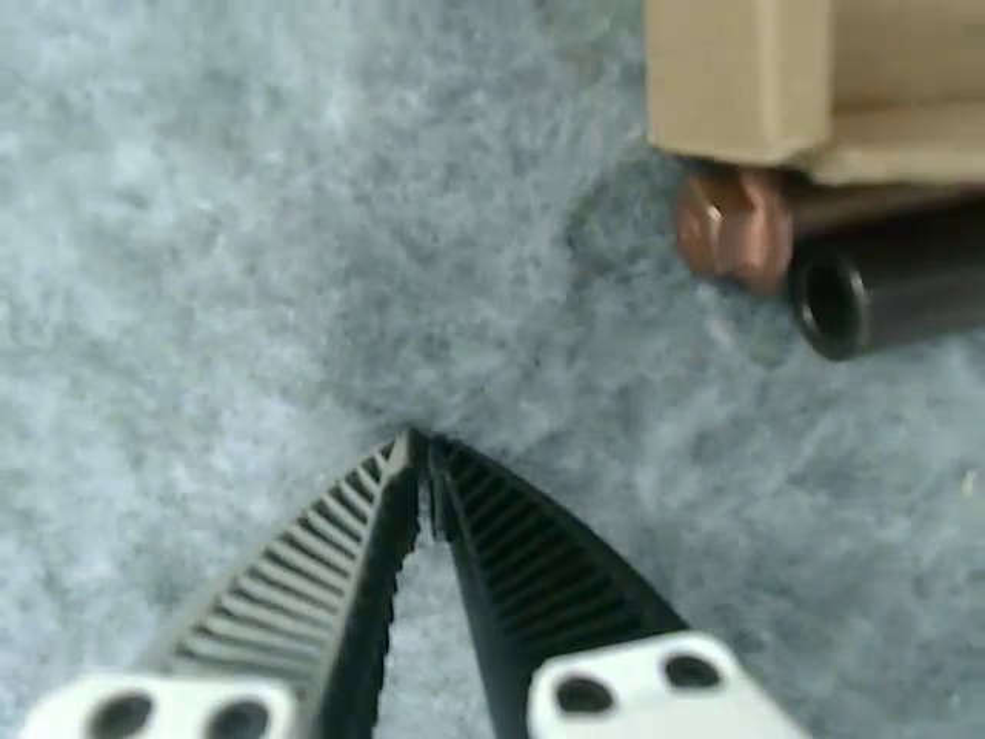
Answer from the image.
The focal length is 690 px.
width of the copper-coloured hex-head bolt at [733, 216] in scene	15 millimeters
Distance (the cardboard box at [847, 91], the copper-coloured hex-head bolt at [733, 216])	25 millimeters
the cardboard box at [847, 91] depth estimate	91 millimeters
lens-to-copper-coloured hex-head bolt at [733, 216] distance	85 millimeters
